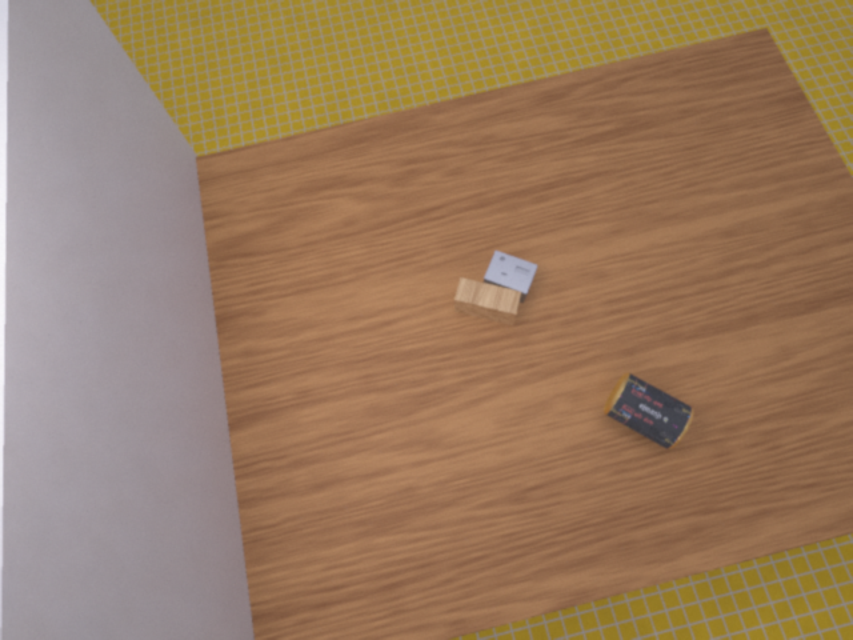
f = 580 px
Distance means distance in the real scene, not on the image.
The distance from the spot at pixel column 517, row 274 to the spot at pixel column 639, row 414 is 290 mm.
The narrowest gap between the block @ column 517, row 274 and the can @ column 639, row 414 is 197 mm.
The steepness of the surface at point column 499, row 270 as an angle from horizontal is 1°.
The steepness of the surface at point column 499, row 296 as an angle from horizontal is 0°.
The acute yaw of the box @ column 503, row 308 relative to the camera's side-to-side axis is 15°.
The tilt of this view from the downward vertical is 20°.
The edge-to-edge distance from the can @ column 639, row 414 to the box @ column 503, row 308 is 190 mm.
